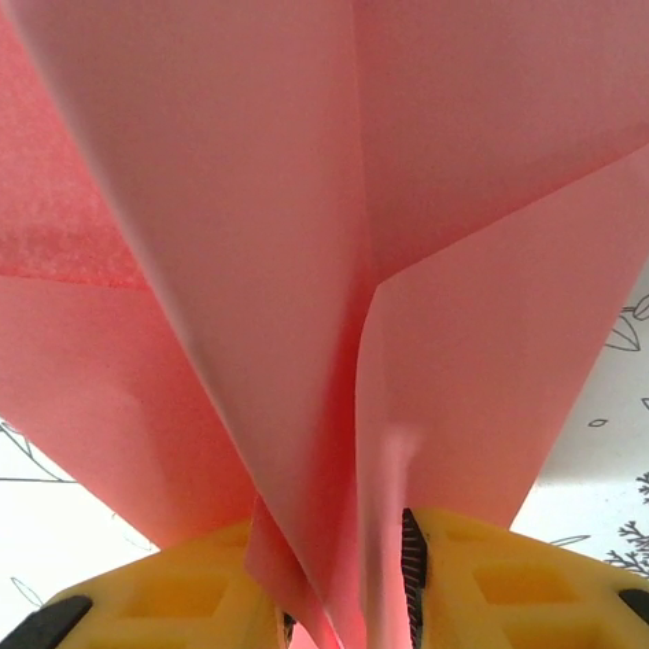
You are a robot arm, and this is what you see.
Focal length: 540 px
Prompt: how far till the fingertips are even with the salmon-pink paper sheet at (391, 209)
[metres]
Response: 0.014 m

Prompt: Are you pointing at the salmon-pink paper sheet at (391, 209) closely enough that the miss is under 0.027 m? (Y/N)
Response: N

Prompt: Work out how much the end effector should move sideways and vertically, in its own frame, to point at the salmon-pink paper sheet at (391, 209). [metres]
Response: right: 0.006 m; up: 0.053 m

